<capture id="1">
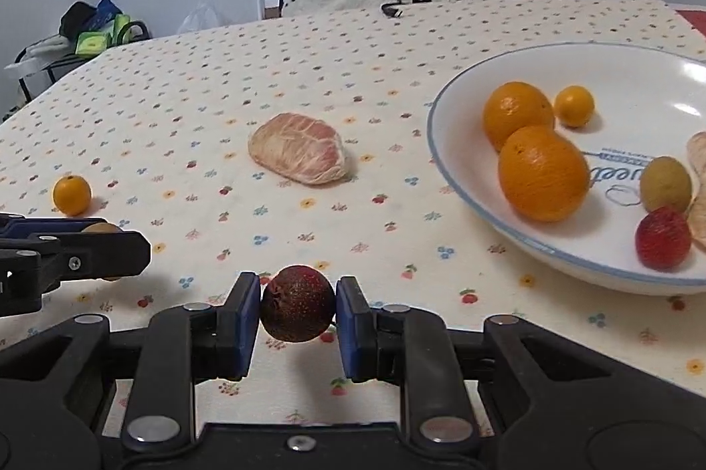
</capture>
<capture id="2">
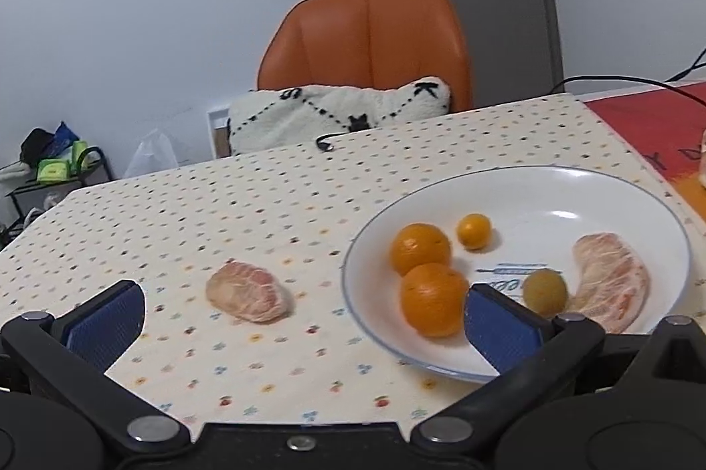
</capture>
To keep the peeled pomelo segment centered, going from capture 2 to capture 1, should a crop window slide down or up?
up
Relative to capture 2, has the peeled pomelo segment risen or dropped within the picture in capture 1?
risen
